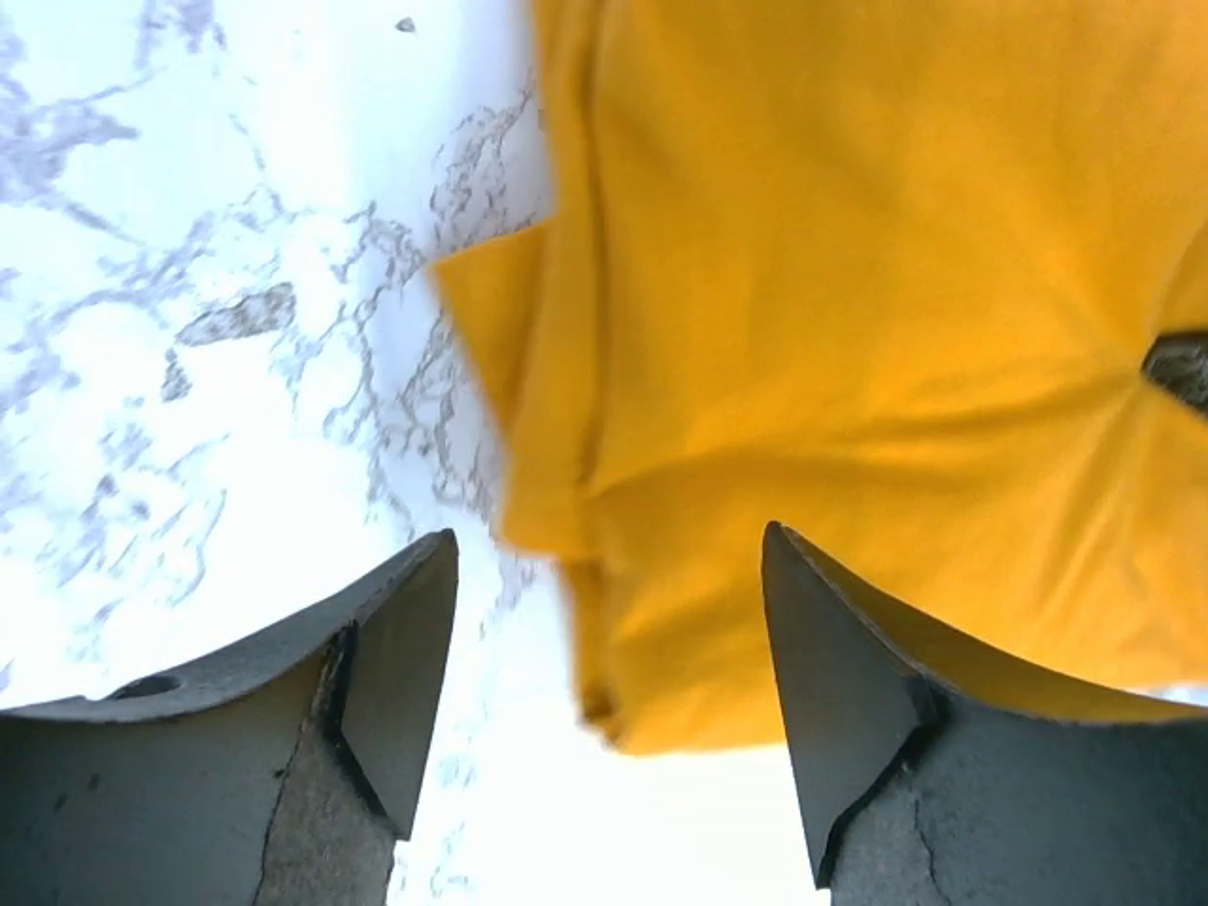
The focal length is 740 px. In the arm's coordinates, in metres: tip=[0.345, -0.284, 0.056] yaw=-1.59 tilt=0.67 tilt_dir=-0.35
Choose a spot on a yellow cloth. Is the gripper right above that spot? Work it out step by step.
Yellow cloth: at (865, 255)
Spot straight below the gripper: (574, 498)
Error right in the picture: about 0.067 m
Error up in the picture: about 0.056 m
Picture right, in the arm's axes = (cos(yaw), sin(yaw)) = (cos(-1.59), sin(-1.59)) = (-0.019, -1.000)
Picture up, in the arm's axes = (-sin(yaw), cos(yaw)) = (1.000, -0.019)
Move = error right * picture right + error up * picture up = 0.067 * (-0.019, -1.000) + 0.056 * (1.000, -0.019) = (0.055, -0.068) m
Target = tip + move = (0.345, -0.284) + (0.055, -0.068) = (0.400, -0.352) m
Length of the move = sqrt(0.055^2 + (-0.068)^2) = 0.087 m
Lined up (within 0.02 m)? 0.087 >= 0.02, so no
